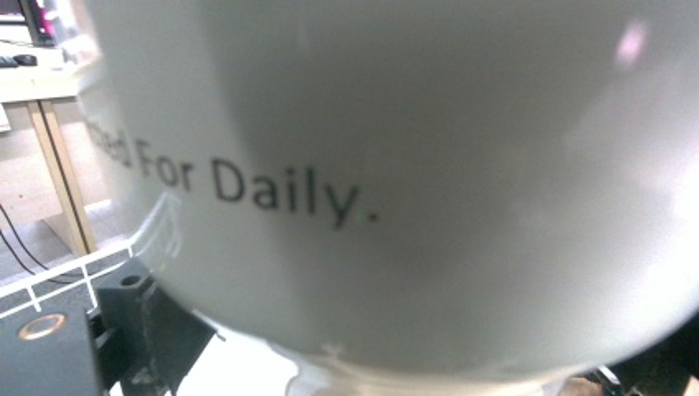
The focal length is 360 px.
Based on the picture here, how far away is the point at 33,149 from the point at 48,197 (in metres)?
0.176

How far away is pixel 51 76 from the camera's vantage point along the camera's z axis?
46.76 inches

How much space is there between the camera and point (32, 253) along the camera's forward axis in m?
1.324

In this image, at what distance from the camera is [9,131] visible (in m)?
1.138

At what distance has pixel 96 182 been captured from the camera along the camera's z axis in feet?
4.515

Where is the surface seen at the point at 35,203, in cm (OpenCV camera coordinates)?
(-110.3, 1.9, 124.6)

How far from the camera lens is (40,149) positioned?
120.8 cm

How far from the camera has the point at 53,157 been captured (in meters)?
1.231

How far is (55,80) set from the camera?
1.199 m

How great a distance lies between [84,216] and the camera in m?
1.354

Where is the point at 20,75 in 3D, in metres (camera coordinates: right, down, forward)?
(-1.046, -0.391, 1.130)

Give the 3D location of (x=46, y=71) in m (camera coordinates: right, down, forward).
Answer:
(-1.020, -0.426, 1.197)

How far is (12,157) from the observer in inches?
45.83
